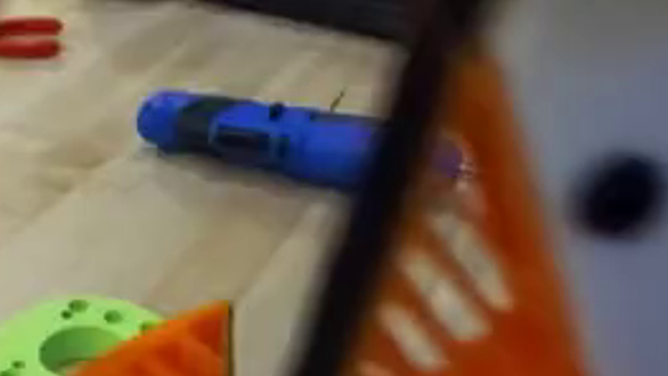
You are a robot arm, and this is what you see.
The depth of the blue screwdriver located at (267,133) is 22.7 in.
The camera is separated from the spot at pixel (82,36) by 30.5 in.
The spot at pixel (41,113) and the spot at pixel (232,257) differ in depth, and the closer of them is the spot at pixel (232,257).
